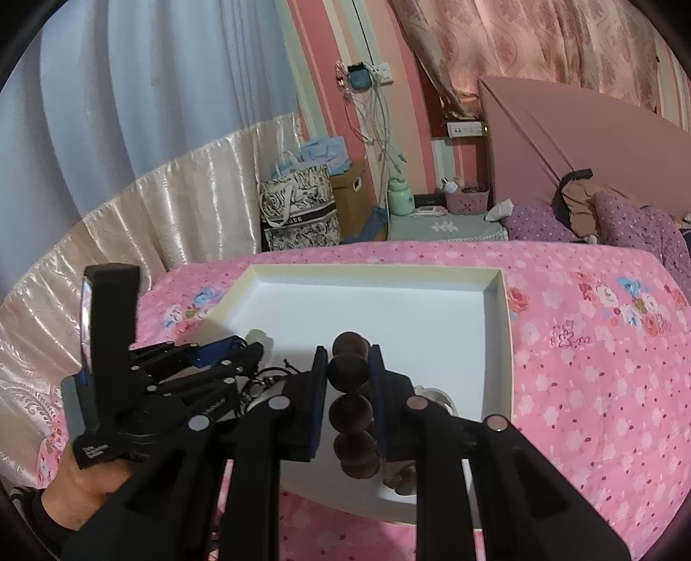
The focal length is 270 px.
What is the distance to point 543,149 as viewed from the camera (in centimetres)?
70.8

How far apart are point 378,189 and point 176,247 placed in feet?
2.91

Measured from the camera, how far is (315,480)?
163mm

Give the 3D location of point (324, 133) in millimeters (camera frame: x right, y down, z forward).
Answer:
(-93, -670, 1051)

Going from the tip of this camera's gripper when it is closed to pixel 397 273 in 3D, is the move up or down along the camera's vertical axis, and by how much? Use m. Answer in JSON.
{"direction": "up", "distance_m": 0.048}

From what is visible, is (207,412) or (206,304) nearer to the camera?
(207,412)

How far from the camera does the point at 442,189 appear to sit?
1.07m

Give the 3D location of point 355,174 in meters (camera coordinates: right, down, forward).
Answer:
(0.039, -0.434, 0.996)

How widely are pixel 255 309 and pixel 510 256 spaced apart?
340 millimetres

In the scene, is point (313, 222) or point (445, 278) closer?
point (445, 278)

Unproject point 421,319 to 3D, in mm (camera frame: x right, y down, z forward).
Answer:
(78, 37, 264)

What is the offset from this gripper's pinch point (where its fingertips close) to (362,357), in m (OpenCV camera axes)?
(0.006, -0.005, -0.018)

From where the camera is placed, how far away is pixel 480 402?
0.591ft

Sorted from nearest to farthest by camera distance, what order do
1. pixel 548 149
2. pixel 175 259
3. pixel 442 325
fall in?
pixel 442 325 < pixel 175 259 < pixel 548 149

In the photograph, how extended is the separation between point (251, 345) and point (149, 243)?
1.593 feet

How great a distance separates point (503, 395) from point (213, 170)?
0.77 m

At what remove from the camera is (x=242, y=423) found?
0.07 m

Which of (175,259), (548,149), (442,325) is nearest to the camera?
(442,325)

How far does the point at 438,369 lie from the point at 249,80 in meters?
0.91

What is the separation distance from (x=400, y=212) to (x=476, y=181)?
37.6 cm

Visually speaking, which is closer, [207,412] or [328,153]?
[207,412]

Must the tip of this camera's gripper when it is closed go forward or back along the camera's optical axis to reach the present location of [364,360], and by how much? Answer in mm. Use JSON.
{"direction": "back", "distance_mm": 19}

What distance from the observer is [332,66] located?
0.83m

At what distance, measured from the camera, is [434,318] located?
26.0 centimetres

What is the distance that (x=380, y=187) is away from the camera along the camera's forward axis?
1.15m

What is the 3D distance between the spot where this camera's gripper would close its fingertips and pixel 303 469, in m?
0.12

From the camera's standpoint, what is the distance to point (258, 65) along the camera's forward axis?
2.236ft
